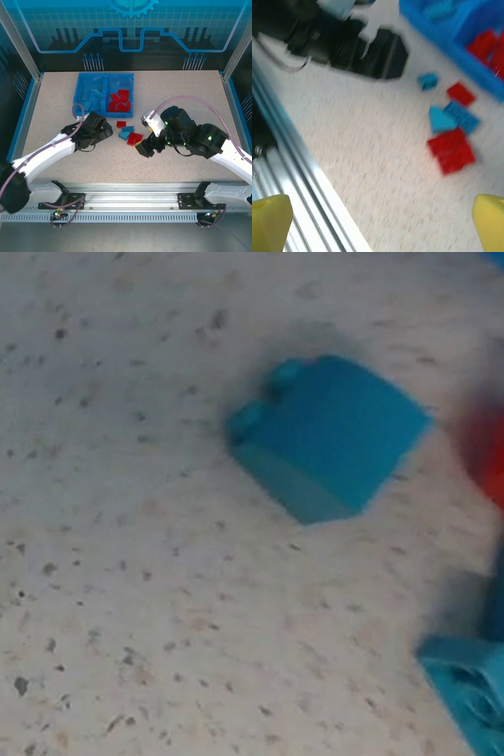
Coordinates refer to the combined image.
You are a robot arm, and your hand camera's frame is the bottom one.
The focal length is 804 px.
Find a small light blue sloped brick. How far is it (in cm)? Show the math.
Location: (325, 437)
Edge pixels: (269, 491), (377, 376)
Apparent size = sqrt((377 - 269)^2 + (491 - 376)^2) = 158 px
Actual size ≈ 3.8 cm
Distance from the camera = focal length * actual size / apparent size = 804 * 3.8 / 158 = 19.3 cm
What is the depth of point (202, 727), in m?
0.206
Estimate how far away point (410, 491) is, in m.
0.225
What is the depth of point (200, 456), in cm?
20.6
